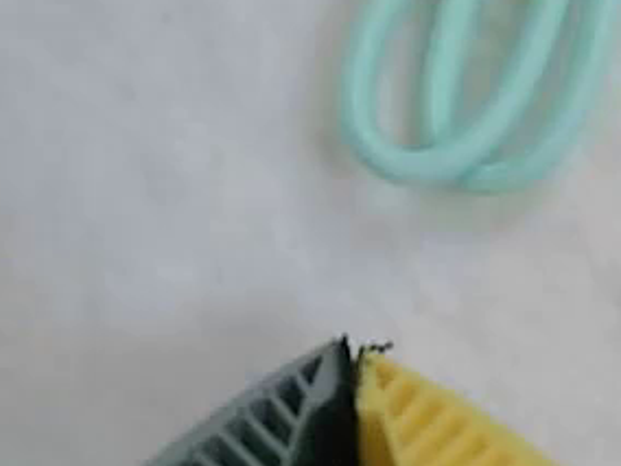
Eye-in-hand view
### Along the viewing direction, how far away is the point at (173, 379)?
roughly 16 cm

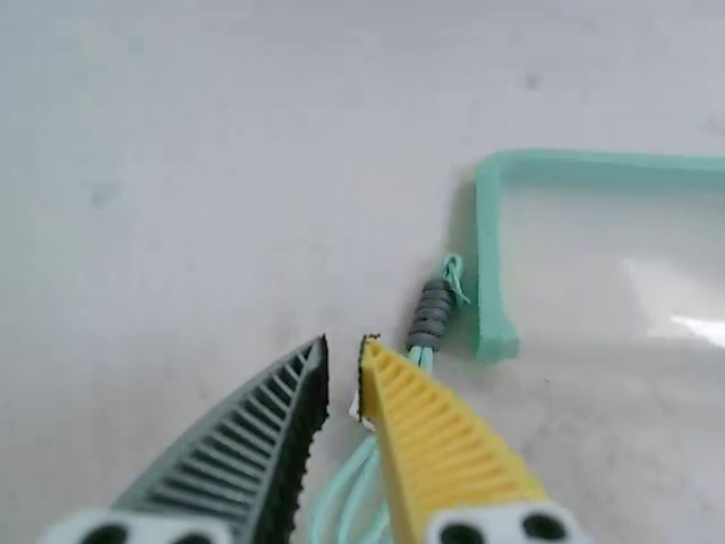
### Along the viewing direction, how far away is the point at (53, 357)?
roughly 23 cm

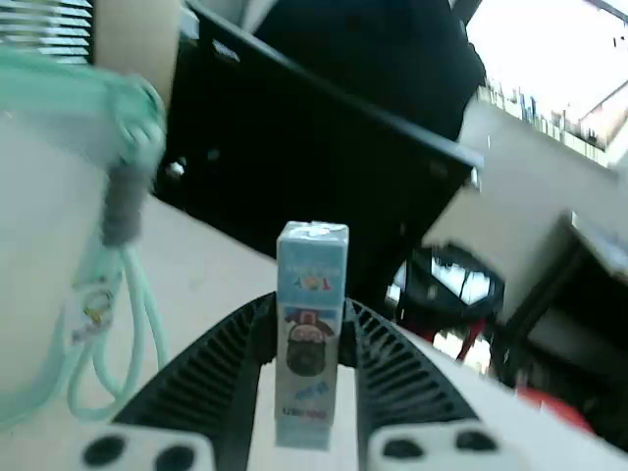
### Along the viewing direction, how far away is the point at (332, 291)?
roughly 12 cm

